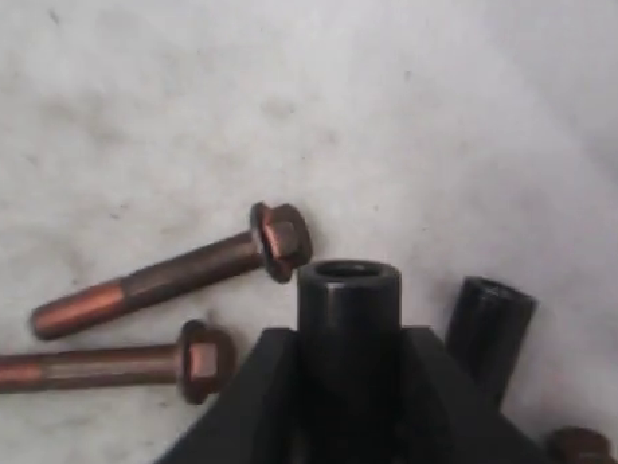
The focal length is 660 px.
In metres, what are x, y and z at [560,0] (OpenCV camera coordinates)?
(0.073, -0.067, 0.183)

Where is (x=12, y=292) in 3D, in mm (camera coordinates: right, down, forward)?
(-90, 18, 211)

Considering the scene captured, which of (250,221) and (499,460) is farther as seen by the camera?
(250,221)

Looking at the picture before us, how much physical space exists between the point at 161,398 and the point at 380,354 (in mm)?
120

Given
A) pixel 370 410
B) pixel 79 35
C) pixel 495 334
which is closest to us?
pixel 370 410

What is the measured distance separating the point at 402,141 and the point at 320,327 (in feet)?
0.326

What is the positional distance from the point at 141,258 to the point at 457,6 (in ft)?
0.396

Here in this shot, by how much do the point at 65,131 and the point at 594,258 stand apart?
0.162 m

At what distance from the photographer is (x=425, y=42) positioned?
18.9cm

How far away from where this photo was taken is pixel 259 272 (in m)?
0.201

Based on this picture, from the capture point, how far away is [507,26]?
7.32 inches

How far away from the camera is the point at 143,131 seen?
20.1cm

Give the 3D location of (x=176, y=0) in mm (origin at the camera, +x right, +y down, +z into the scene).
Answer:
(-39, -69, 196)

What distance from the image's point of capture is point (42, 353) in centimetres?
20.7

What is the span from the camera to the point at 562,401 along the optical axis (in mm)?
194

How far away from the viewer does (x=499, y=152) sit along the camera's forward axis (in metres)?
0.190

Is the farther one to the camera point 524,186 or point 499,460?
point 524,186

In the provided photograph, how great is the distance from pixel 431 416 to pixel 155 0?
0.512ft

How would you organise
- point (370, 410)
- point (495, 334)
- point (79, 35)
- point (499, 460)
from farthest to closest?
point (79, 35) → point (495, 334) → point (370, 410) → point (499, 460)

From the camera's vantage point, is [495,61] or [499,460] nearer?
[499,460]

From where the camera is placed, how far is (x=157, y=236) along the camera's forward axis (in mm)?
204

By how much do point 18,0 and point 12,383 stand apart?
0.373 ft

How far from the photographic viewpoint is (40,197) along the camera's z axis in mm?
207
